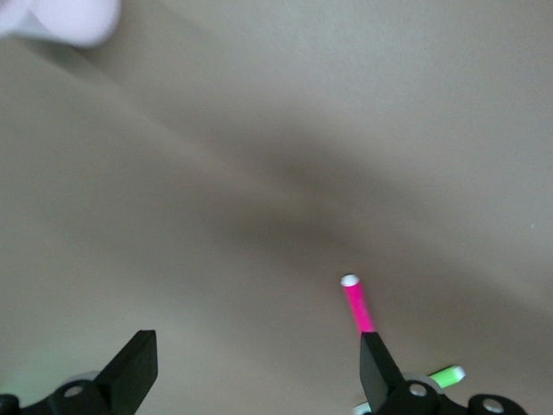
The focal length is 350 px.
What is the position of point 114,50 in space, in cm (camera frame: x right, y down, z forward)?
(-14.2, -13.8, 30.2)

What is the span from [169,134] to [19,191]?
0.608 ft

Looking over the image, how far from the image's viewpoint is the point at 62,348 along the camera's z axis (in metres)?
0.44

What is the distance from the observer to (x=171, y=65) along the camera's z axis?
0.30 m

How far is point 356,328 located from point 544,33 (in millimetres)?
308

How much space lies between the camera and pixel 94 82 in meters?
0.32

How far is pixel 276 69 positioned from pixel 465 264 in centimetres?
25.3

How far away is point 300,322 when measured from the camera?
0.38 meters

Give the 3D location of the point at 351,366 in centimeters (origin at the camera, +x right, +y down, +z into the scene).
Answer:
(8.5, 18.1, 38.9)

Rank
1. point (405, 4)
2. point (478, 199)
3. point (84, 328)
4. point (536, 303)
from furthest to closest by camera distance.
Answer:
point (84, 328), point (536, 303), point (478, 199), point (405, 4)

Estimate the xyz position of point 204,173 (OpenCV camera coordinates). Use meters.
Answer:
(-0.069, -0.033, 0.331)

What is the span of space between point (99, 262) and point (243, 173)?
0.20 m

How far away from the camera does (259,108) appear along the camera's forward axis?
30.3cm

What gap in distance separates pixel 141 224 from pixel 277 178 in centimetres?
15.3

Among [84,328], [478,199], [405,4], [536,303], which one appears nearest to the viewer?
[405,4]

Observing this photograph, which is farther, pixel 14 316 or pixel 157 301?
pixel 14 316

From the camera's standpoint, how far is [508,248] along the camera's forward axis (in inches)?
12.53

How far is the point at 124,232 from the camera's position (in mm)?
367

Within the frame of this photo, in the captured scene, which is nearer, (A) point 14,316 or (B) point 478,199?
(B) point 478,199

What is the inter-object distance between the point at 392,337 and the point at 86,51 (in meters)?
0.41

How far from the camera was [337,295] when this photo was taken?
0.36m

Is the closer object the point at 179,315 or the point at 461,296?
the point at 461,296

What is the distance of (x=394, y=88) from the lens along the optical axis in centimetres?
28.3
